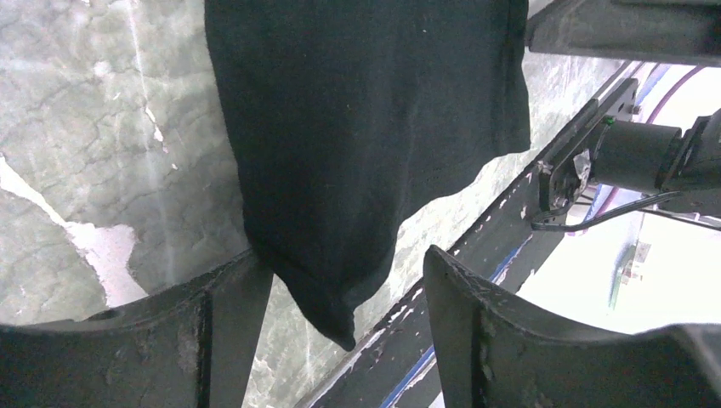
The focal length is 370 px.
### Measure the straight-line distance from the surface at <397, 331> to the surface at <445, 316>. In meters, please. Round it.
0.14m

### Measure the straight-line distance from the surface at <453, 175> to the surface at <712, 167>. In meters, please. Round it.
0.22m

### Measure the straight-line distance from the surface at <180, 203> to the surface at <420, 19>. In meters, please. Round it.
0.13m

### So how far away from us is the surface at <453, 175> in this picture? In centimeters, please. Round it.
21cm

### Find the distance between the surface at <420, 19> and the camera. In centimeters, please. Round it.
16cm

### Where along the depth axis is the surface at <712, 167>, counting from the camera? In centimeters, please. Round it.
27cm

